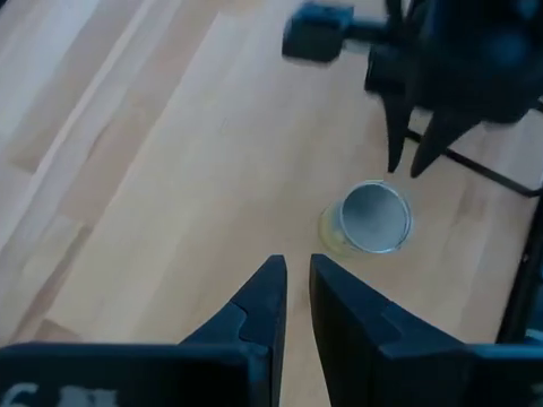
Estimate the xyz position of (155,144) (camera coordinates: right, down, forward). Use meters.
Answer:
(-0.139, -0.071, 0.432)

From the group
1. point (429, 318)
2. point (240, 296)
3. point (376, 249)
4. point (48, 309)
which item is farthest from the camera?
point (429, 318)

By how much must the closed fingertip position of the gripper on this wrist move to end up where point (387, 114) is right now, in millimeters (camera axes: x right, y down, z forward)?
(66, -76, 124)

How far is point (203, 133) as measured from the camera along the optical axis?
0.441 metres

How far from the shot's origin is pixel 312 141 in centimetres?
45.3

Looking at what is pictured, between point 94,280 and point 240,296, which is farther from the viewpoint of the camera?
point 94,280

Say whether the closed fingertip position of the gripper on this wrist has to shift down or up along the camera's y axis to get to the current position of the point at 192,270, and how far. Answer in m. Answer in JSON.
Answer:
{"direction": "down", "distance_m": 0.055}

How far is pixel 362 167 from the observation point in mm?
454

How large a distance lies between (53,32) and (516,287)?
2.131ft

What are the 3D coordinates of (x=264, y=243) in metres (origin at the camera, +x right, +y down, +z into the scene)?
(-0.009, 0.046, 0.423)

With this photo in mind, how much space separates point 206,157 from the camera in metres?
0.436

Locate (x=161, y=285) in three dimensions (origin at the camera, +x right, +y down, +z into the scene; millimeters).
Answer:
(-123, 91, 402)

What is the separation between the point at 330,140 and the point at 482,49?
0.320 meters

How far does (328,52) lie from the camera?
0.201 metres

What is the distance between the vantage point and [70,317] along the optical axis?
385 millimetres

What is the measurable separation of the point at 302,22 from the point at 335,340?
0.173 meters

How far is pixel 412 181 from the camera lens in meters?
0.458

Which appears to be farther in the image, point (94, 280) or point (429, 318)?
point (429, 318)

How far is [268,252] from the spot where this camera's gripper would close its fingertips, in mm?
314

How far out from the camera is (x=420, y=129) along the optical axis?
470 mm

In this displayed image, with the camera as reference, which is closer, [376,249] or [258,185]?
[376,249]

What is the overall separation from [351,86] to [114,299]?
383 mm

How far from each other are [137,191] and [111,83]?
141mm

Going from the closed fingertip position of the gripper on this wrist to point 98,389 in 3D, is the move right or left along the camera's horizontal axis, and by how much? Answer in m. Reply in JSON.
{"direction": "left", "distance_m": 0.024}

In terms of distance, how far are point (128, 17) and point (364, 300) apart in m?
0.505

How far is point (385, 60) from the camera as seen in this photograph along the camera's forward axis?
0.665 ft

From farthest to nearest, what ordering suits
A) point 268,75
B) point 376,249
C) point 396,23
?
point 268,75 → point 376,249 → point 396,23
